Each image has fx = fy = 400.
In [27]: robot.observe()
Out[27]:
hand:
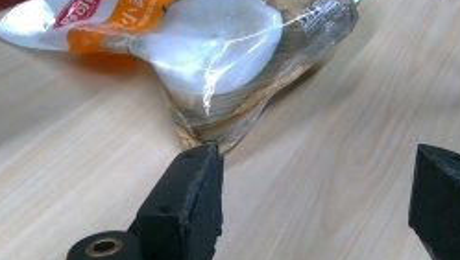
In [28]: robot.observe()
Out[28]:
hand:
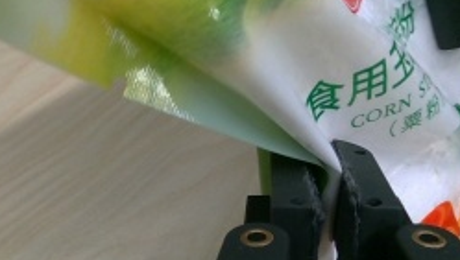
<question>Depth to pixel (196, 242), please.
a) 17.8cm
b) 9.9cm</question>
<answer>a)</answer>
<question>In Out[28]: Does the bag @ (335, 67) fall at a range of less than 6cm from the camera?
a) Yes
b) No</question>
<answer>b)</answer>
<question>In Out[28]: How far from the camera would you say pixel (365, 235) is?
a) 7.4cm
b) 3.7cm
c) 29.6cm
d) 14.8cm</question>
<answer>a)</answer>
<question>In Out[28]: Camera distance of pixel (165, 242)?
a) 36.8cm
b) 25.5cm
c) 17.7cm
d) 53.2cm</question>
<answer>c)</answer>
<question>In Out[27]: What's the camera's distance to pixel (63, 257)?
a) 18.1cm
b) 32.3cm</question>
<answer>a)</answer>
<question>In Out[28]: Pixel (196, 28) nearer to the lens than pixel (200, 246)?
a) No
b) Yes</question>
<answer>b)</answer>
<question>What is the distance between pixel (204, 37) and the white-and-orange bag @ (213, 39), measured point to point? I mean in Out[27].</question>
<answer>0.5cm</answer>
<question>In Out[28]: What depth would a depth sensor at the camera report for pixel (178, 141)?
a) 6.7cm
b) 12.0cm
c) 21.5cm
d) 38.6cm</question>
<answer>c)</answer>
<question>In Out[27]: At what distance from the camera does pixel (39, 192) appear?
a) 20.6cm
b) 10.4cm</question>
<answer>a)</answer>
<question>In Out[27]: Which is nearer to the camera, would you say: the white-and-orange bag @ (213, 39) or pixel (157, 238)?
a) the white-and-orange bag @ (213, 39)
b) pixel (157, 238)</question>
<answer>b)</answer>
